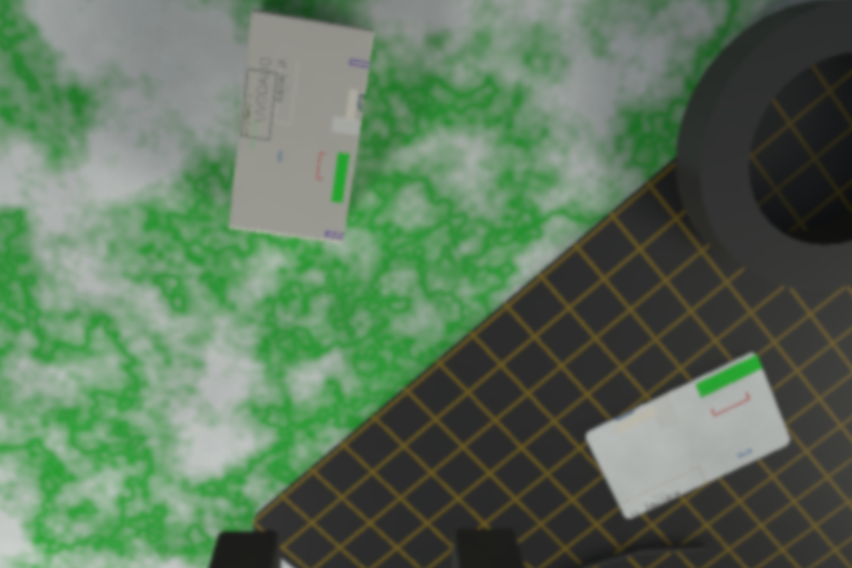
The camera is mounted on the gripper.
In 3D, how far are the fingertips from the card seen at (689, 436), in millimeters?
306mm
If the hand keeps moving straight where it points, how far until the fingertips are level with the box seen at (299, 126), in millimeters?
203mm
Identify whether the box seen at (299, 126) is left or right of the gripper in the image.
left
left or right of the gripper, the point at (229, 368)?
left
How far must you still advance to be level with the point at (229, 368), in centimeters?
23.4cm
